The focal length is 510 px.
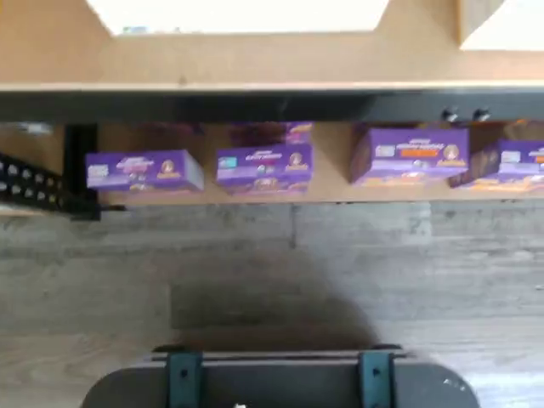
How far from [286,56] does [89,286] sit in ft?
2.795

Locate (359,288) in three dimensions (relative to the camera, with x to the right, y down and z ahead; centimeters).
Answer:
(15.7, 14.6, 99.7)

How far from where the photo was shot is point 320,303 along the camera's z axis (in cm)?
99.6

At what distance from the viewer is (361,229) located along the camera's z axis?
100.6cm

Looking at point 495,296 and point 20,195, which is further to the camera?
point 495,296

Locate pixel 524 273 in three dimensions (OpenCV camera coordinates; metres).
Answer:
(0.473, 0.116, 0.998)

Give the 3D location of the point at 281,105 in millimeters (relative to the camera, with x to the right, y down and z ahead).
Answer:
(2, -66, 313)

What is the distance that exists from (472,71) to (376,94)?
0.171 ft

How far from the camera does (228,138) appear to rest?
94.5 cm

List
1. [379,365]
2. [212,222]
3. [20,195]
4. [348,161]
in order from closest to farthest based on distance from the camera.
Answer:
[379,365] → [20,195] → [348,161] → [212,222]

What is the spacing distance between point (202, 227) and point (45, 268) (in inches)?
12.55

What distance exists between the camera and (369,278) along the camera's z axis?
0.998 m

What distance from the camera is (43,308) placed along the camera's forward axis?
1011mm

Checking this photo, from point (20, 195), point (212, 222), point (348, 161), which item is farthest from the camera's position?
point (212, 222)

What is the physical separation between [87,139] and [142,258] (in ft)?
0.820

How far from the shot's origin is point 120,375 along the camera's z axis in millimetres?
662

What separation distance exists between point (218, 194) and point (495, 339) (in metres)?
0.597

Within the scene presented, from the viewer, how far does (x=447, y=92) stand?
0.295 m

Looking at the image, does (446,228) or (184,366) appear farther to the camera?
(446,228)

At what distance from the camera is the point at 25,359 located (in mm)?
1004

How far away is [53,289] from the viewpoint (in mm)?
1013

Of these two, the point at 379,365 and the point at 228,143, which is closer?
the point at 379,365

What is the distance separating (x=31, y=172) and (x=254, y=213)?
420 millimetres
